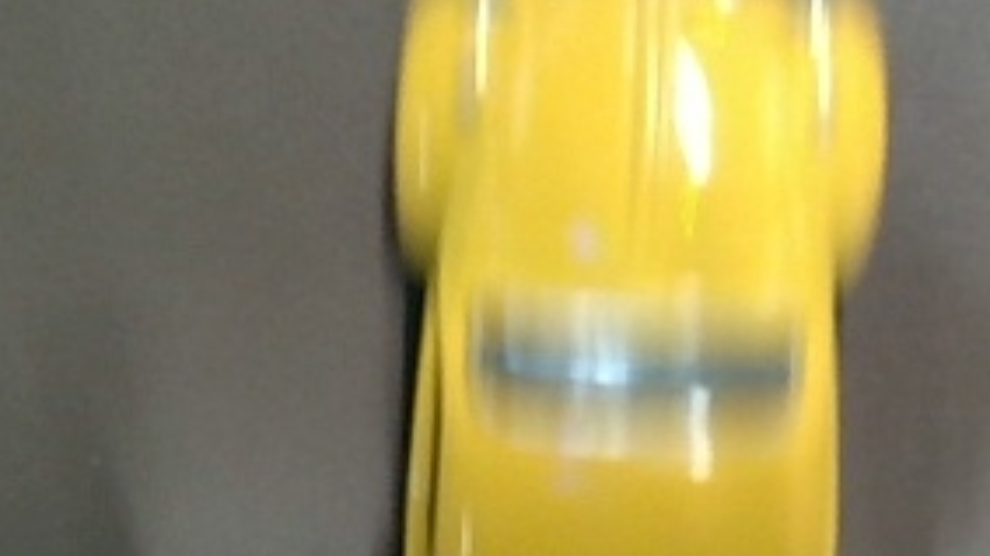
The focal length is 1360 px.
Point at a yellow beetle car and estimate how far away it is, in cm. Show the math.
Location: (641, 85)
Edge pixels: (415, 423), (834, 444)
Size in the image = sqrt((834 - 415)^2 + (444 - 423)^2) = 420 px
Physical size: about 3.9 cm
Depth = focal length * physical size / size in the image = 1360 * 3.9 / 420 = 12.6 cm
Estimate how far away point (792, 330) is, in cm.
12.2
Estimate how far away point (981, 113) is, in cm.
14.6
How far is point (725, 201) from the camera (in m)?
0.119
